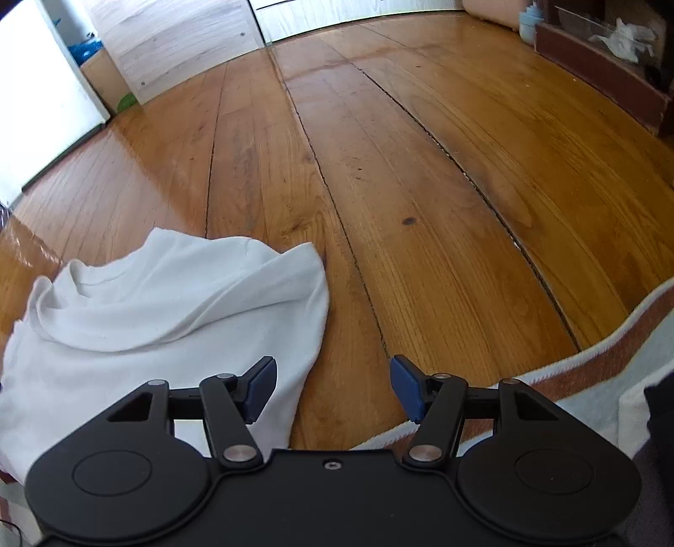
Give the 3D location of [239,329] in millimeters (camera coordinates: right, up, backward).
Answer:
(-70, -27, -228)

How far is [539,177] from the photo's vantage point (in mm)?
242

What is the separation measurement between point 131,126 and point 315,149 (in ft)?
2.209

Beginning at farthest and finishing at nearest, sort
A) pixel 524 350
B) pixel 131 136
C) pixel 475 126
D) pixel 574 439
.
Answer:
1. pixel 131 136
2. pixel 475 126
3. pixel 524 350
4. pixel 574 439

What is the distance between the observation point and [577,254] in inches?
7.74

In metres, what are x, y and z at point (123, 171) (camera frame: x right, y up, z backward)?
(-0.397, 0.232, -0.467)

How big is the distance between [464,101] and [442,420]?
1.365ft

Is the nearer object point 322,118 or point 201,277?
point 201,277

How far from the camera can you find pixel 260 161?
0.344 m

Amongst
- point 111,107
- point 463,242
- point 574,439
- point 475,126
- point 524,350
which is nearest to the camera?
point 574,439

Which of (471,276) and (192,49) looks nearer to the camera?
(471,276)

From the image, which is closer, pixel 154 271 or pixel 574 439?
pixel 574 439

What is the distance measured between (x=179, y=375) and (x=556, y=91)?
0.625 m

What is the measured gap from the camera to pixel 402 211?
25.6 cm

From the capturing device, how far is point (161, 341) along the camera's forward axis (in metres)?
0.236

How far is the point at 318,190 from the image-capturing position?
292mm

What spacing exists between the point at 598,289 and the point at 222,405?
26.0 centimetres

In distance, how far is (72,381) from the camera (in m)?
0.242

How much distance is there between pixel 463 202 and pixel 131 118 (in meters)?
0.938

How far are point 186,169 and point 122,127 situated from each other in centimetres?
57.8

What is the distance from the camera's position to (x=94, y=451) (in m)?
0.046

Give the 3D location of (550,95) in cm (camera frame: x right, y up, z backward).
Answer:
(33.4, 30.3, -31.5)

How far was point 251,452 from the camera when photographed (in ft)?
0.186
